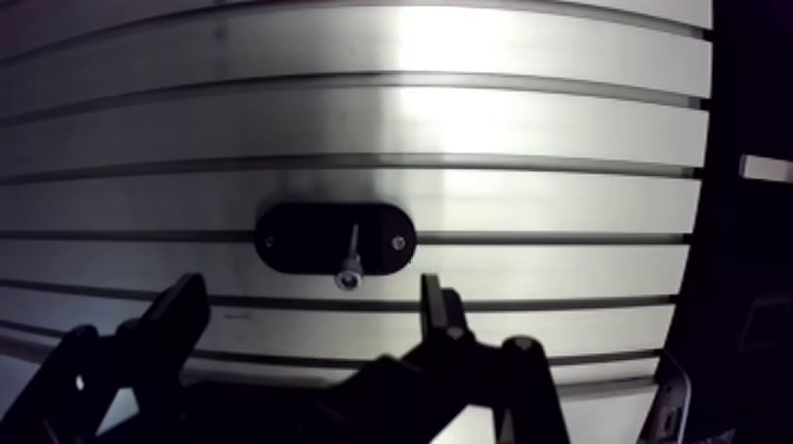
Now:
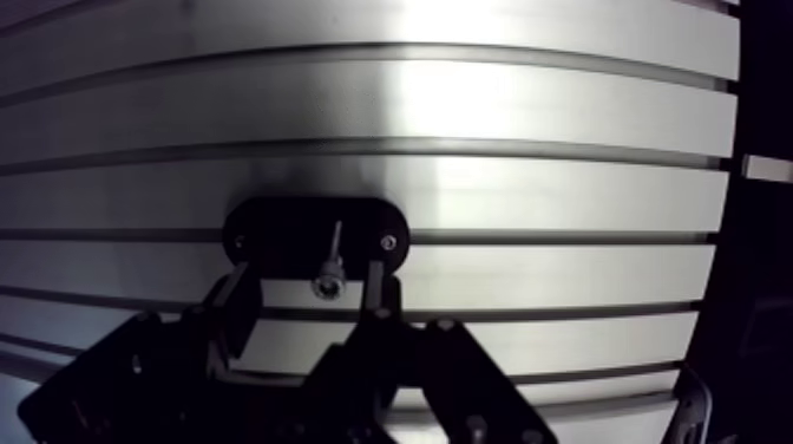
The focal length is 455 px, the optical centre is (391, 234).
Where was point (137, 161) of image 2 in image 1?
[172, 171]
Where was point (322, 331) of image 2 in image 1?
[342, 319]
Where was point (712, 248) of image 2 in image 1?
[686, 248]
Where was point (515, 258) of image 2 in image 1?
[508, 256]
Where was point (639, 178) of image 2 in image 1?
[618, 187]
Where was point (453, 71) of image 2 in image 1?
[456, 96]
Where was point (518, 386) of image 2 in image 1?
hidden
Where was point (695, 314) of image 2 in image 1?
[672, 307]
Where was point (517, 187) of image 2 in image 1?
[510, 195]
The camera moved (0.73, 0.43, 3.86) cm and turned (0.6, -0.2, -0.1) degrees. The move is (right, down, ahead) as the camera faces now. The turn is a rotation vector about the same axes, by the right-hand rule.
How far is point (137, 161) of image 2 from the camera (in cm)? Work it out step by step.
In image 1: (172, 171)
Lens distortion: too large to triangulate
Depth by eye ≈ 24.2 cm
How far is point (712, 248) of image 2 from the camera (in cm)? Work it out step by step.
In image 1: (686, 248)
Lens distortion: too large to triangulate
Depth by eye ≈ 24.6 cm
